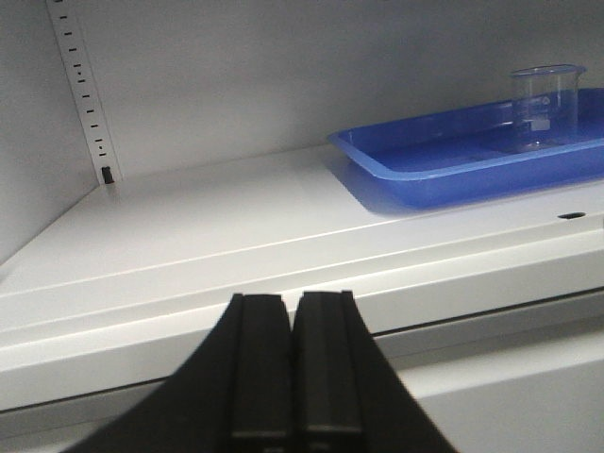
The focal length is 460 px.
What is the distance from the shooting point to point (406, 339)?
25.9 centimetres

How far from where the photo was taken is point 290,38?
63.8 cm

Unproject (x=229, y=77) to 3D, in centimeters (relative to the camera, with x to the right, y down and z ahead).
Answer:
(-8.4, -17.6, 64.1)

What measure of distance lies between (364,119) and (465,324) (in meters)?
0.459

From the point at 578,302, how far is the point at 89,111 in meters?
0.592

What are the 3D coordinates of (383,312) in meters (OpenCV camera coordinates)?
(0.050, 0.058, 0.252)

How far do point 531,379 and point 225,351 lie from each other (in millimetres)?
252

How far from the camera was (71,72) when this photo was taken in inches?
24.14

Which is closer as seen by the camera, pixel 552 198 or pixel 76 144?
pixel 552 198

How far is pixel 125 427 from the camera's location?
0.064 metres

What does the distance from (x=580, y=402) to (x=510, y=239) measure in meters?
0.104

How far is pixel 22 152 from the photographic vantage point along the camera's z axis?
1.490ft

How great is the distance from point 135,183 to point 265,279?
0.400 metres

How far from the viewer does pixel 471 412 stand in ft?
0.895

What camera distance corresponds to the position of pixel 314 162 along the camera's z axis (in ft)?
1.829

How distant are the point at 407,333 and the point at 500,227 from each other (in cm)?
9.4

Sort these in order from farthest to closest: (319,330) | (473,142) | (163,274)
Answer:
(473,142) → (163,274) → (319,330)

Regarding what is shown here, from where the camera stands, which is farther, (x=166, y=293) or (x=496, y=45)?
(x=496, y=45)

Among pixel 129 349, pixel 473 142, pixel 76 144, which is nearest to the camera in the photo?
pixel 129 349

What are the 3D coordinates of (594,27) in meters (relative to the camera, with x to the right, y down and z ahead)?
(0.442, -0.260, 0.685)

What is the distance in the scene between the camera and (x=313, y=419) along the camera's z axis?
0.227ft

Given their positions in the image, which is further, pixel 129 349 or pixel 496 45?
pixel 496 45

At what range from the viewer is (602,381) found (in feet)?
0.901
